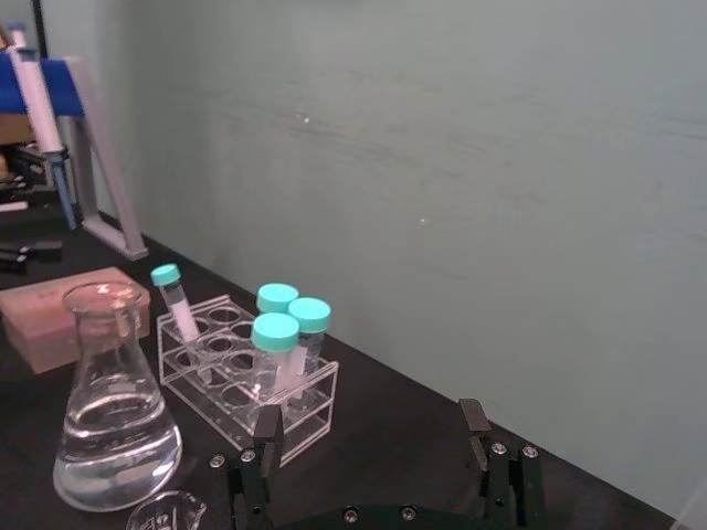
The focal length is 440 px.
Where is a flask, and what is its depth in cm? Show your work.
Position in the image: (112, 409)
Edges: (114, 510), (129, 285)
Size in the image = sqrt((129 - 114)^2 + (510 - 285)^2) = 225 px
True size: about 15.2 cm
Distance from the camera = focal length * true size / size in the image = 440 * 15.2 / 225 = 29.7 cm
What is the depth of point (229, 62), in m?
1.018
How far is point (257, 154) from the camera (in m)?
1.040
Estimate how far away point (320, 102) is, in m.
0.893
